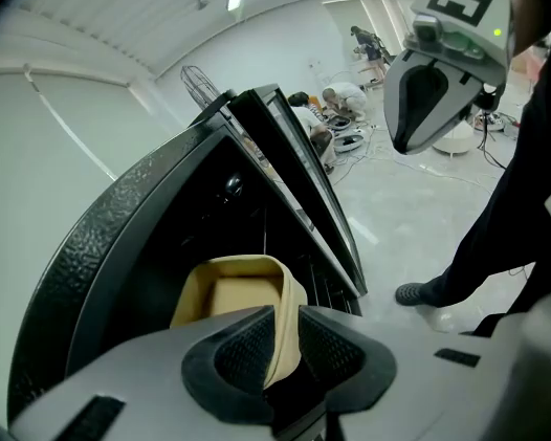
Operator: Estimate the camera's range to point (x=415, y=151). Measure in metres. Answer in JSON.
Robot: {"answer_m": 0.11}
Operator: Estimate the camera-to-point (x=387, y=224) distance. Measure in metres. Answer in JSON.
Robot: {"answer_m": 1.00}
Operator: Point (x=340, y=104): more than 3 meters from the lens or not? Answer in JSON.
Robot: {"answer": false}
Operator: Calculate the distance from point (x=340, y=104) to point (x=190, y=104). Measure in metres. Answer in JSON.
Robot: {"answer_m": 2.46}
